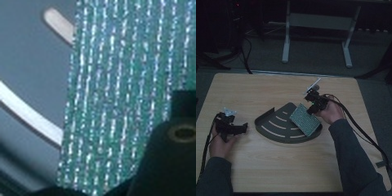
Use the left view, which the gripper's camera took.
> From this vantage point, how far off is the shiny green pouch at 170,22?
0.142 meters
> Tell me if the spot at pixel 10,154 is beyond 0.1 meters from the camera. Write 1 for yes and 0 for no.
1
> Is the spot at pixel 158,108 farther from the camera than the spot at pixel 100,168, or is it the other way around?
the spot at pixel 100,168
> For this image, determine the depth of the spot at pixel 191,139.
0.073 meters
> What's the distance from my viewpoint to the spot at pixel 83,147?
0.179 meters
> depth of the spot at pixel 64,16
0.195 meters
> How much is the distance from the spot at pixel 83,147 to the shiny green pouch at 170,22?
0.066 meters
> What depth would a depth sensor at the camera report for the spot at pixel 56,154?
0.199 meters
